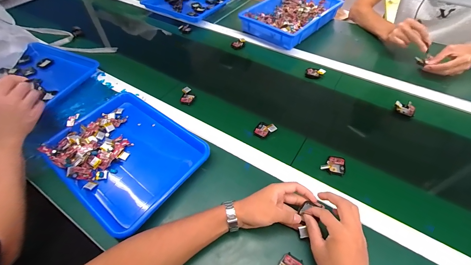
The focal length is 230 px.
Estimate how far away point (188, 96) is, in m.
0.655
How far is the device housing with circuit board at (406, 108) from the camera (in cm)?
61.2
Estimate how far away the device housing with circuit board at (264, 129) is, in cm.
58.3
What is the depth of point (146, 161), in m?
0.518
